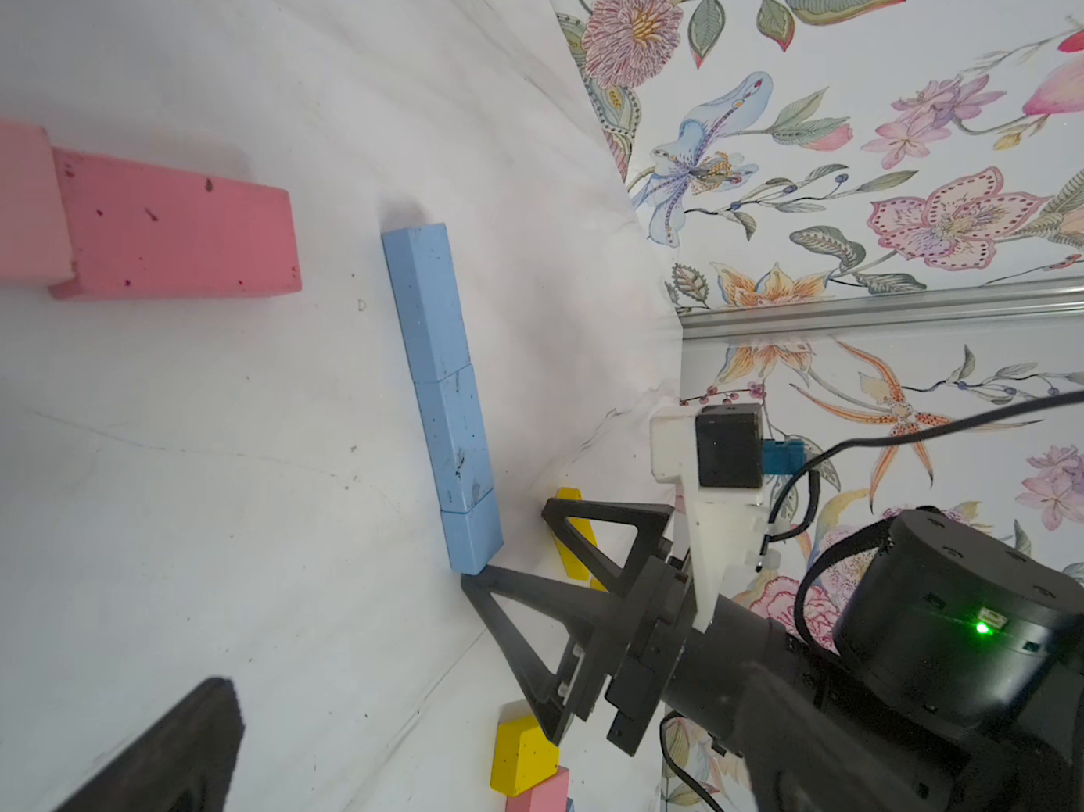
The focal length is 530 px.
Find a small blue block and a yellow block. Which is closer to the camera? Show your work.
Small blue block: at (445, 398), depth ≈ 22.9 cm
Yellow block: at (523, 747), depth ≈ 28.9 cm
Comparison: 22.9 < 28.9
Closer: small blue block
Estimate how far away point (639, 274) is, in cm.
57.2
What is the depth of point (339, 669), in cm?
19.4
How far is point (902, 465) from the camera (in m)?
0.68
